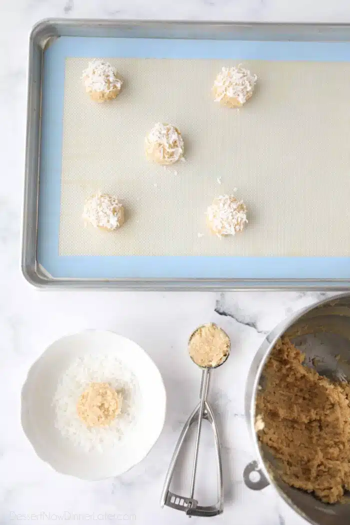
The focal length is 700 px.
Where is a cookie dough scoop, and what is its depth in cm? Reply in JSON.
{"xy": [208, 359], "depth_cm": 81.8}
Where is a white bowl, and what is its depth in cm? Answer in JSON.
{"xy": [46, 410], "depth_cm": 80.5}
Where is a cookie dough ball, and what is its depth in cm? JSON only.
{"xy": [234, 86], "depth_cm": 85.1}
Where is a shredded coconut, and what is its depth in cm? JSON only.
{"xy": [80, 385], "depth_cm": 80.9}
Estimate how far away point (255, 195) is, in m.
0.870
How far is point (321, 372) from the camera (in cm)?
83.0
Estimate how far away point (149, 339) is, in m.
0.841
